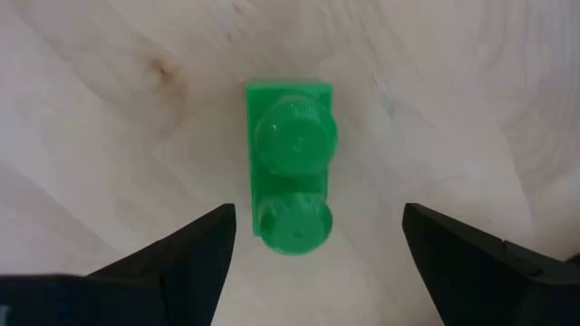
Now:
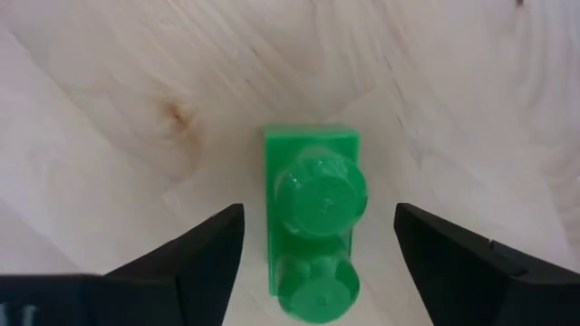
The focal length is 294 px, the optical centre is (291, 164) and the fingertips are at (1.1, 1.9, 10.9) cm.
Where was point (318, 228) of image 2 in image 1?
[294, 166]
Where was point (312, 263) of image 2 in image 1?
[289, 198]
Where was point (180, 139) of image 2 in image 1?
[167, 94]
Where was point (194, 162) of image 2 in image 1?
[180, 115]
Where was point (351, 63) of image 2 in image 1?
[327, 21]
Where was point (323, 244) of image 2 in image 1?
[300, 182]
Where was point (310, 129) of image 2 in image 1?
[287, 81]
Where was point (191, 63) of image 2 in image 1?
[176, 21]
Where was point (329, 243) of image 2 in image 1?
[305, 181]
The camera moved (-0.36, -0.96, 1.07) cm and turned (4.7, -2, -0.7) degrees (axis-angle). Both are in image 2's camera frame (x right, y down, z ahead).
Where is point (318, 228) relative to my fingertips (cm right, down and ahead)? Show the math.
Match in image 1: (294, 166)
Lens distortion: small
Corrected for the turn = (294, 166) rotated by (-4.7, 2, 0.7) degrees = (304, 190)
Parallax in y = 190 - 228 = -38 px
Pixels from centre = 190 - 164 = 26 px
Depth = (focal length * move down - pixels from centre * move ahead) / parallax = (294 * (-0.96) - 26 * 1.07) / (-38) = (-282.24 - 27.82) / (-38) = -310.06 / (-38) = 8.2 cm
Right of the camera = (x - centre x) * depth / focal length = (318 - 291) * 8.2 / 294 = 0.8 cm
Down from the camera = (y - centre y) * depth / focal length = (228 - 164) * 8.2 / 294 = 1.8 cm
Offset = (right, down, depth) - fingertips = (0.8, 1.8, 8.2) - (1.1, 1.9, 10.9) = (-0.3, -0.1, -2.7) cm
Would the fingertips close on that exact spot? maybe
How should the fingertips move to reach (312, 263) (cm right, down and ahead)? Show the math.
Match in image 1: (289, 198)
Lens distortion: small
Corrected for the turn = (289, 198) rotated by (-4.7, 2, 0.7) degrees = (299, 223)
Parallax in y = 223 - 263 = -40 px
Pixels from centre = 223 - 164 = 59 px
Depth = (focal length * move down - pixels from centre * move ahead) / parallax = (294 * (-0.96) - 59 * 1.07) / (-40) = (-282.24 - 63.13) / (-40) = -345.37 / (-40) = 8.6 cm
Right of the camera = (x - centre x) * depth / focal length = (312 - 291) * 8.6 / 294 = 0.6 cm
Down from the camera = (y - centre y) * depth / focal length = (263 - 164) * 8.6 / 294 = 2.9 cm
Offset = (right, down, depth) - fingertips = (0.6, 2.9, 8.6) - (1.1, 1.9, 10.9) = (-0.5, 1.0, -2.3) cm
Would the fingertips close on that exact spot? maybe
